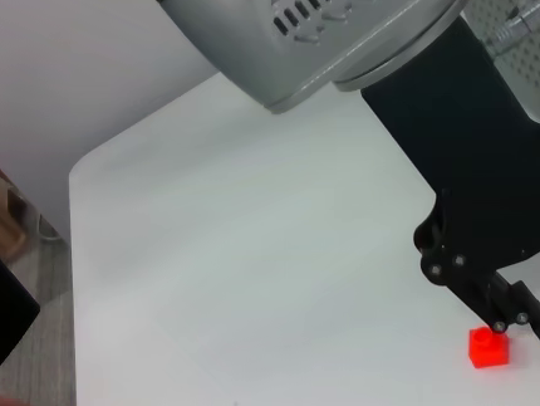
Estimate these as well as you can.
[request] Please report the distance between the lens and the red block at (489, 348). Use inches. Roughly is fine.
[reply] 13 inches
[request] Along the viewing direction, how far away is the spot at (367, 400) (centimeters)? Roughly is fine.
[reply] 36 centimeters
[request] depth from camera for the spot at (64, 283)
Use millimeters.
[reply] 2227 millimeters
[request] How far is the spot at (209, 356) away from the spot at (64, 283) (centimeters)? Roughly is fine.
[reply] 188 centimeters
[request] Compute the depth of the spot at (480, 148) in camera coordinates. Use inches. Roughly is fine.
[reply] 10 inches
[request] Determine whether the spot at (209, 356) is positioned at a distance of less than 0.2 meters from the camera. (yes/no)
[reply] no
